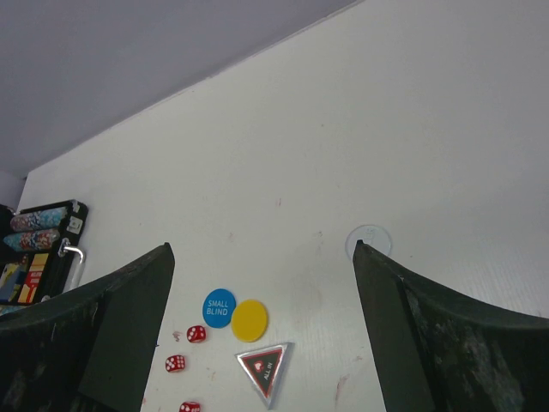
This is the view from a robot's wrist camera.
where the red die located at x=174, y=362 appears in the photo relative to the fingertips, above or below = below
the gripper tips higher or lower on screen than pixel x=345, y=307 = higher
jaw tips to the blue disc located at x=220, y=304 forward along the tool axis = 10.5cm
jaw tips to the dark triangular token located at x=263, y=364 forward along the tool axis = 2.7cm
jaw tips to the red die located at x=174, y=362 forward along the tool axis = 4.5cm
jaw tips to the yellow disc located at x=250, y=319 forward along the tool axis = 7.9cm
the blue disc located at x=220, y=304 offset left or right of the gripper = 6.7cm left
